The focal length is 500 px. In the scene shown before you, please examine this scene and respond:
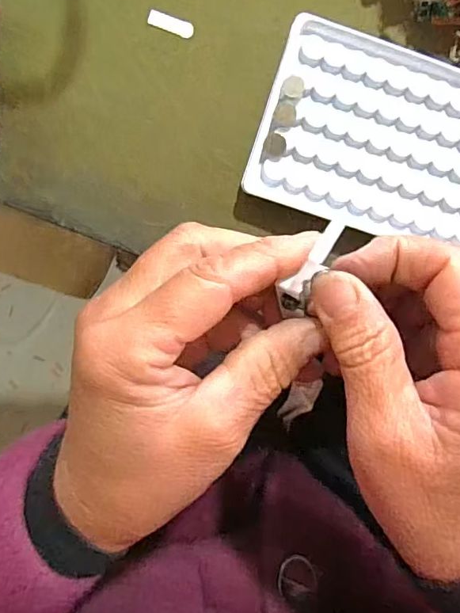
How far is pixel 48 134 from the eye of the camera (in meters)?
0.248

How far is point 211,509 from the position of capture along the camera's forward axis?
1.187ft

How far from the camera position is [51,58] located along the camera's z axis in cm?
24.4

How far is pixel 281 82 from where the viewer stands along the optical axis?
0.237 meters

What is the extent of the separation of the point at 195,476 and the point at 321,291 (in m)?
0.080

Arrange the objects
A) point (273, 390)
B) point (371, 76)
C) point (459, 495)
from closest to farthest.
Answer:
1. point (459, 495)
2. point (273, 390)
3. point (371, 76)

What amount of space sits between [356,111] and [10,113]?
17.6cm

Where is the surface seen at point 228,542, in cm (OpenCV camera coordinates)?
(-0.1, 15.5, 35.2)

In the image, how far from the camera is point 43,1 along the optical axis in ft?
0.791

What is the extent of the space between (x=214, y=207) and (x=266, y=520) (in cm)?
20.9

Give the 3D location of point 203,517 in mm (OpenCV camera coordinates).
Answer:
(-17, 142, 359)

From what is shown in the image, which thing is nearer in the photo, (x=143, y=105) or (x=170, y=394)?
(x=170, y=394)

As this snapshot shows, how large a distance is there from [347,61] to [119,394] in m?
0.192

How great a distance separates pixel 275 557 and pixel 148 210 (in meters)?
0.231

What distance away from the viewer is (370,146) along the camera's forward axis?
24.6cm

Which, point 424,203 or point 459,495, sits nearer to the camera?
point 459,495

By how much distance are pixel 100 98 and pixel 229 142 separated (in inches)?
2.70

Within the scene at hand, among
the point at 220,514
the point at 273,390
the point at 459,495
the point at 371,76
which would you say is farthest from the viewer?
the point at 220,514

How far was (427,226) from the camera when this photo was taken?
251 millimetres

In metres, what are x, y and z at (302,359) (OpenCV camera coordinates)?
(0.029, 0.020, 0.200)

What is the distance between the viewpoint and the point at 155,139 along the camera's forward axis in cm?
25.1

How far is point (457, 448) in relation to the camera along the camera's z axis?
168 mm
